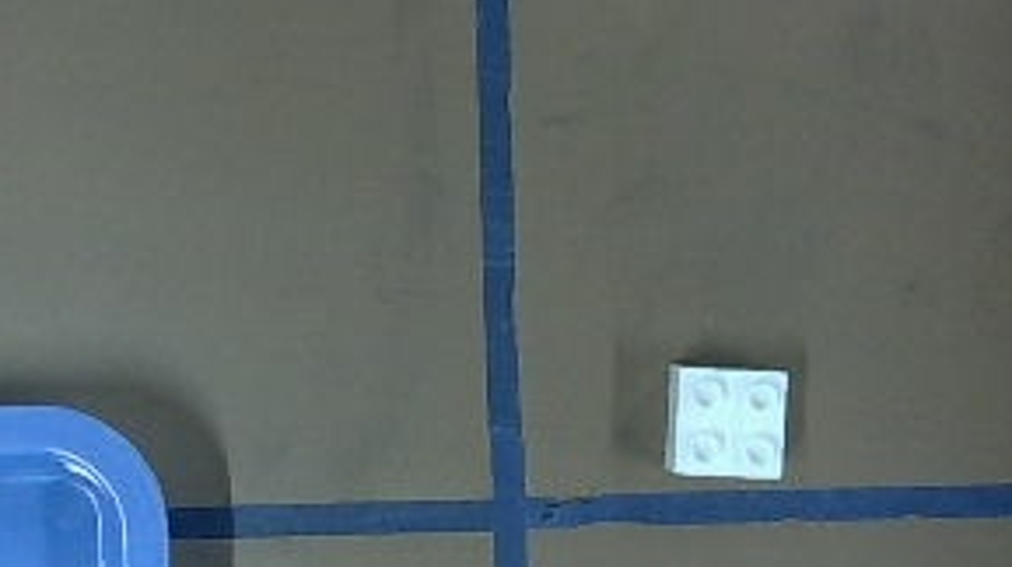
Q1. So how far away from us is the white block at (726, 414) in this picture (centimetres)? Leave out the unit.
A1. 47.7

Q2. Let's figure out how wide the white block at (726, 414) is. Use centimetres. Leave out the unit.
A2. 3.3

